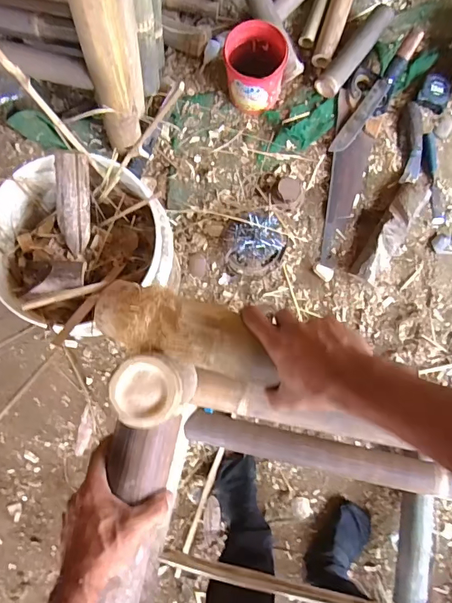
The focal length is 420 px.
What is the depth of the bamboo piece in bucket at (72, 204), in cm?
71.4
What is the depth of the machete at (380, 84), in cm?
103.8
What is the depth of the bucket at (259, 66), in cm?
100.2
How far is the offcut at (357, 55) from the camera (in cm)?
104.9
